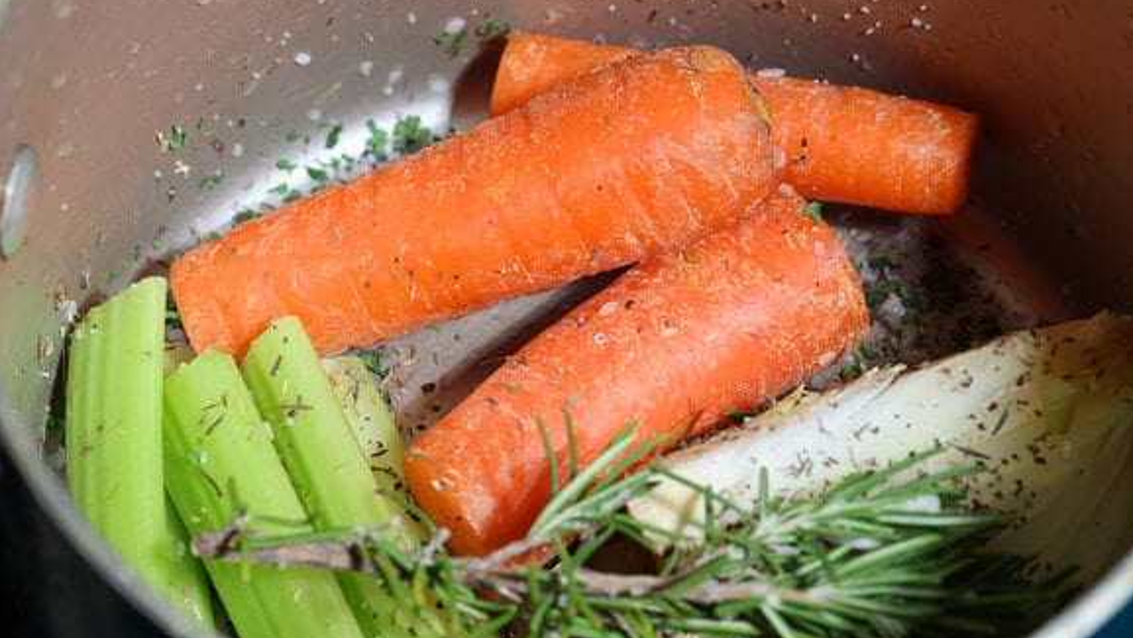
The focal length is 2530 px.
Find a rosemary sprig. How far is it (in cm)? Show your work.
Location: (719, 584)
Endpoints: (201, 552), (1073, 591)
Span in the image = √((1073 − 201)² + (591 − 552)²) = 873 px
True span ≈ 9.5 cm
Depth = focal length × true span / span in the image = 2530 × 9.5 / 873 = 27.5 cm
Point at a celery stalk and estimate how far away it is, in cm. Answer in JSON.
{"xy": [360, 505], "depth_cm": 29.7}
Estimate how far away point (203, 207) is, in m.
0.348
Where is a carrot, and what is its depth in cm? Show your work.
Location: (493, 207)
Endpoints: (181, 319), (764, 118)
Span in the image = √((764 − 181)² + (319 − 118)²) = 617 px
True span ≈ 7.9 cm
Depth = focal length × true span / span in the image = 2530 × 7.9 / 617 = 32.4 cm
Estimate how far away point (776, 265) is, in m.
0.320
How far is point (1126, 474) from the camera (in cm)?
28.7
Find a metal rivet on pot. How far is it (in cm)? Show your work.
Location: (16, 203)
Endpoints: (6, 258), (24, 146)
Span in the image = √((24 − 6)² + (258 − 146)²) = 113 px
True span ≈ 1.3 cm
Depth = focal length × true span / span in the image = 2530 × 1.3 / 113 = 29.1 cm
